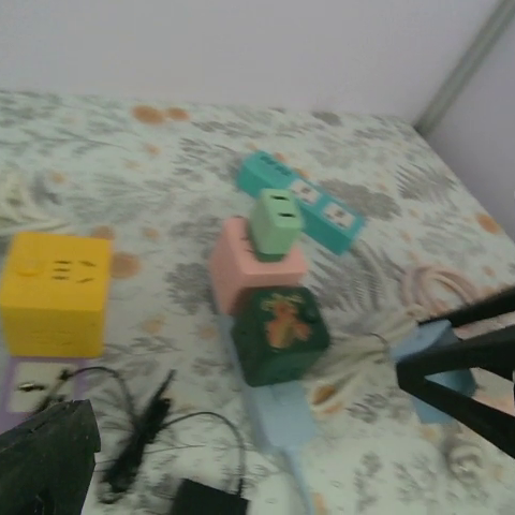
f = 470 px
If the purple power strip near column 39, row 370 is the target, is a rightward correction in the camera view the wrong move?
Yes.
Splitting the photo into two halves along a vertical line through the gripper, is the purple power strip near column 39, row 370 found in the right or left part?
Left.
